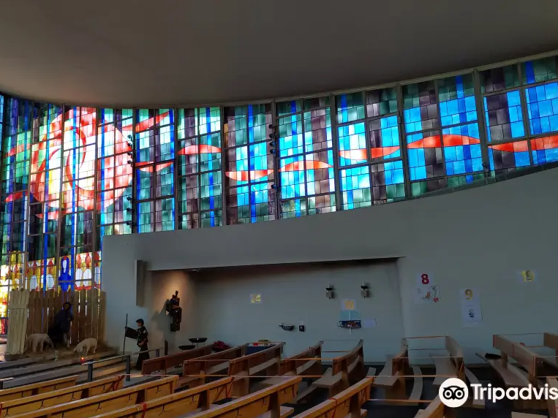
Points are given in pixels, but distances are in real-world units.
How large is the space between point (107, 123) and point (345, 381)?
11745mm

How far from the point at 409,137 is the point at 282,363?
6677 mm

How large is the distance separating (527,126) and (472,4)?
3.12 metres

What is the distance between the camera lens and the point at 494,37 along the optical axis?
32.7 ft

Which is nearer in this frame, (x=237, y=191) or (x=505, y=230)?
(x=505, y=230)

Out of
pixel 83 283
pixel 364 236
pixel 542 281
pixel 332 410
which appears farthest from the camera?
pixel 83 283

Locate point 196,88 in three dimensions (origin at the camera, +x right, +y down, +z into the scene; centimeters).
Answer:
(-217, -316, 1290)

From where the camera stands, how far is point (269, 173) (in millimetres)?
12899

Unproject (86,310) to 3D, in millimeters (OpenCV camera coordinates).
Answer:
(-4346, 2305, 11113)

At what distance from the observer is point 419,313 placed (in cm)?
879

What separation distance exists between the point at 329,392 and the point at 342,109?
307 inches

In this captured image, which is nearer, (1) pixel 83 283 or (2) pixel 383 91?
(2) pixel 383 91

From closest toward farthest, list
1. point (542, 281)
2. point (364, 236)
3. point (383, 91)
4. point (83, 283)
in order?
1. point (542, 281)
2. point (364, 236)
3. point (383, 91)
4. point (83, 283)

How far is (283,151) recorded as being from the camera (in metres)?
12.9

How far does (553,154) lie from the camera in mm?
10221

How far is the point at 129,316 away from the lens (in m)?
11.1

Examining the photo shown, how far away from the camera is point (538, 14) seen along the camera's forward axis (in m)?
9.11

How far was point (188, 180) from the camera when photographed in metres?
13.8

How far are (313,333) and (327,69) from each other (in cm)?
602

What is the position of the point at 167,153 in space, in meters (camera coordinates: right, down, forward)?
(-3.24, -1.62, 14.26)

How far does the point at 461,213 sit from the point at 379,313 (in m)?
2.72

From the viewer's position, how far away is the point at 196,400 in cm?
495

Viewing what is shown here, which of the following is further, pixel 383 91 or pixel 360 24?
pixel 383 91
